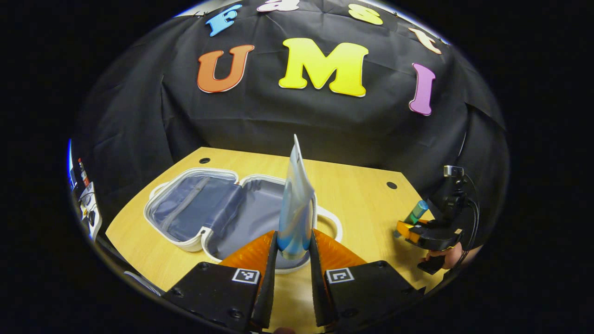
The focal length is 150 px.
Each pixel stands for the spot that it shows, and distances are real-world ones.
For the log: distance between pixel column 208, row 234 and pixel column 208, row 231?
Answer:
0.2 inches
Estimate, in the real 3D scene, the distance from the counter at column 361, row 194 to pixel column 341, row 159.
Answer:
9.1 inches
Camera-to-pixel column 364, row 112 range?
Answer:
19.6 inches
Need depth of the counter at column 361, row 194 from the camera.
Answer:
18.4 inches
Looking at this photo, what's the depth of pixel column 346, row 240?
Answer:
11.9 inches
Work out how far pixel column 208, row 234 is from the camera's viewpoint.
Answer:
8.6 inches
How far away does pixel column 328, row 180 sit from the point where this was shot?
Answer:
20.9 inches
